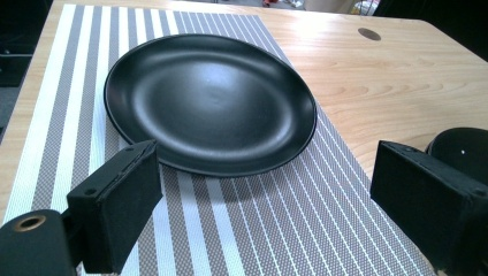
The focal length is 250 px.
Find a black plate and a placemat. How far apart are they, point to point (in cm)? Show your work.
Black plate: at (204, 94), depth ~ 27.8 cm
Placemat: at (290, 221), depth ~ 20.4 cm
Offset across the image ~ 14.3 cm
Depth offset = 27.8 - 20.4 = 7.4 cm
Straight-line distance = sqrt(offset across the image**2 + depth offset**2) = sqrt(14.3**2 + 7.4**2) = 16.1 cm
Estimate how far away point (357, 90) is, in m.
0.35
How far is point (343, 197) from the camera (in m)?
0.23
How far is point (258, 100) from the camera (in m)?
0.28
